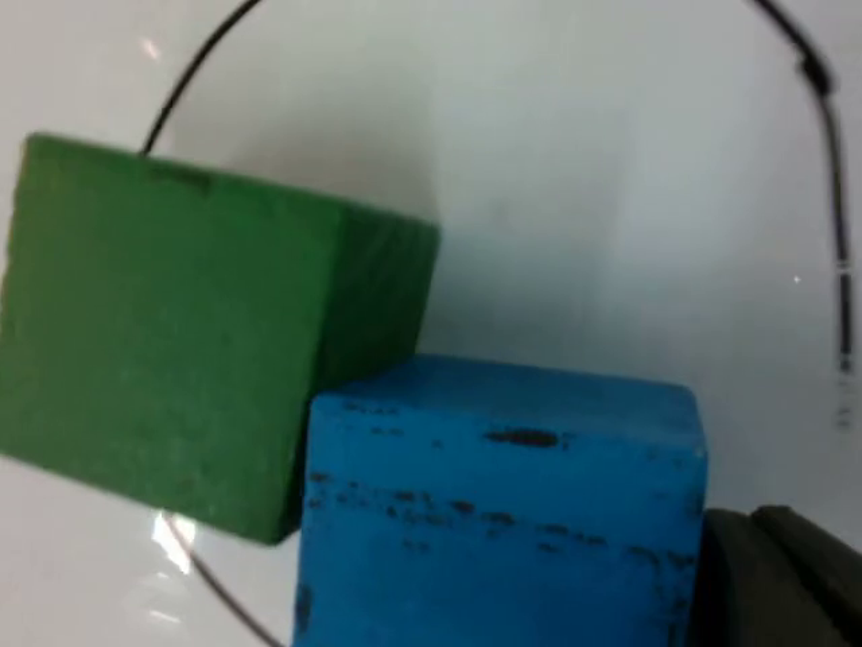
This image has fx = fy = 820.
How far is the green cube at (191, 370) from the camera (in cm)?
12.2
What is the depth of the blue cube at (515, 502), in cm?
10.7
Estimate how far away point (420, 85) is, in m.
0.157
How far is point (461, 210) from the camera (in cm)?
15.7
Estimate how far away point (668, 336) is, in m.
0.147
